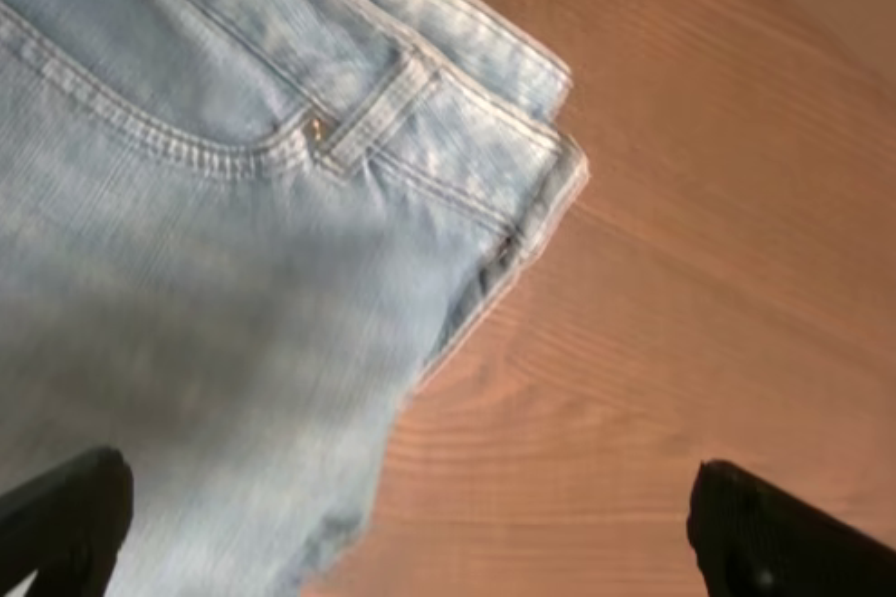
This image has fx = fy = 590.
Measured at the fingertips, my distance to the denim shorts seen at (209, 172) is 16 centimeters.
